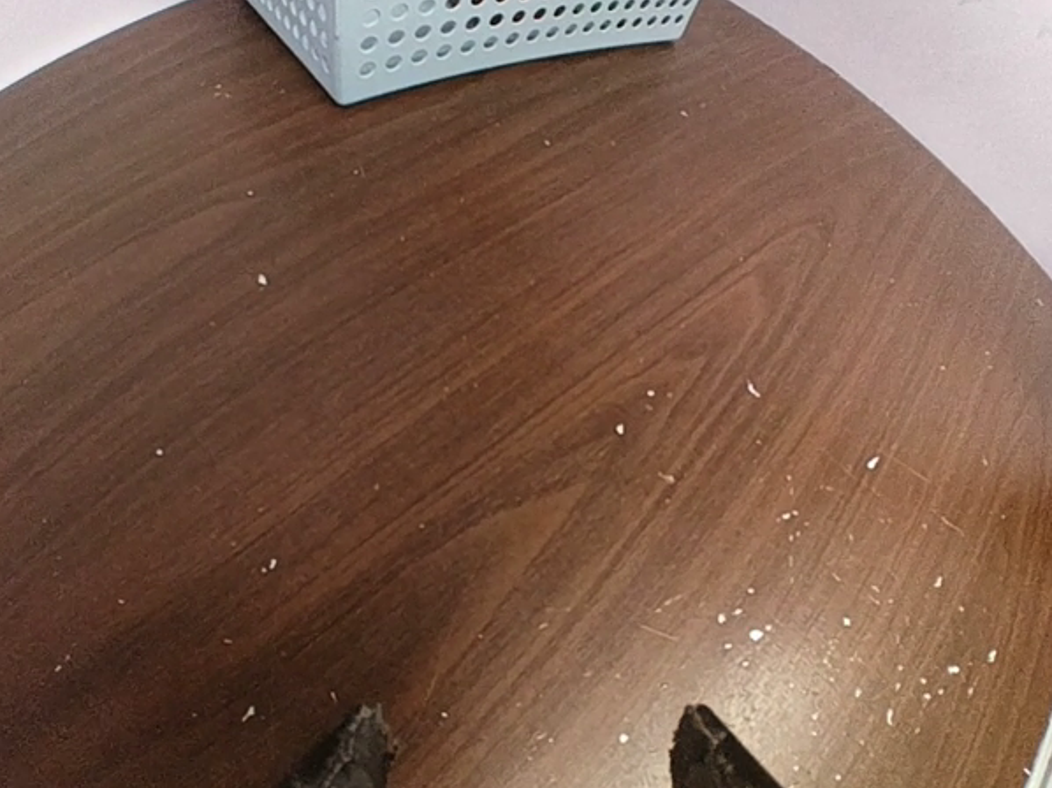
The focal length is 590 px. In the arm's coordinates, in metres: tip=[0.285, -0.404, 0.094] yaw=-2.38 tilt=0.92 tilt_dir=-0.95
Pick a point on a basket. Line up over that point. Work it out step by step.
Basket: at (368, 44)
Spot straight below the gripper: (475, 728)
Gap right in the image ≈ -0.075 m
Gap up in the image ≈ 0.278 m
Image right, in the arm's axes = (cos(yaw), sin(yaw)) = (cos(-2.38), sin(-2.38)) = (-0.724, -0.690)
Image up, in the arm's axes = (-sin(yaw), cos(yaw)) = (0.690, -0.724)
Move = gap right * image right + gap up * image up = -0.075 * (-0.724, -0.690) + 0.278 * (0.690, -0.724) = (0.246, -0.150) m
New position = tip + move = (0.285, -0.404) + (0.246, -0.150) = (0.531, -0.554) m
Length of the move = sqrt(0.246^2 + (-0.150)^2) = 0.288 m
Lined up before the move (within 0.02 m)? 0.288 >= 0.02, so no
